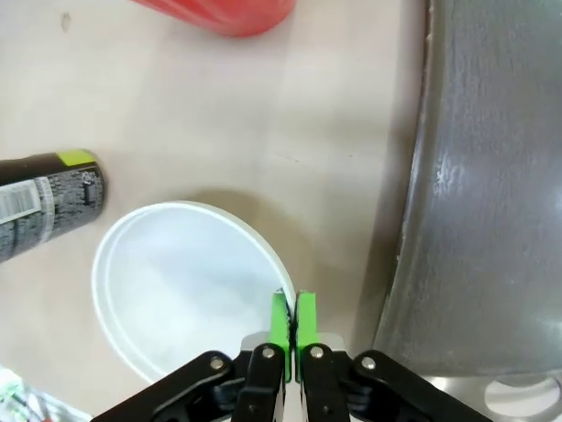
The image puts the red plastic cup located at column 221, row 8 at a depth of 4.2 inches.
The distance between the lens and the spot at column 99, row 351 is 9.0 inches.
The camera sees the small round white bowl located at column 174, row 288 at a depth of 6.8 inches.
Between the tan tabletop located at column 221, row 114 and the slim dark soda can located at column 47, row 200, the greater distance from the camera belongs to the tan tabletop.
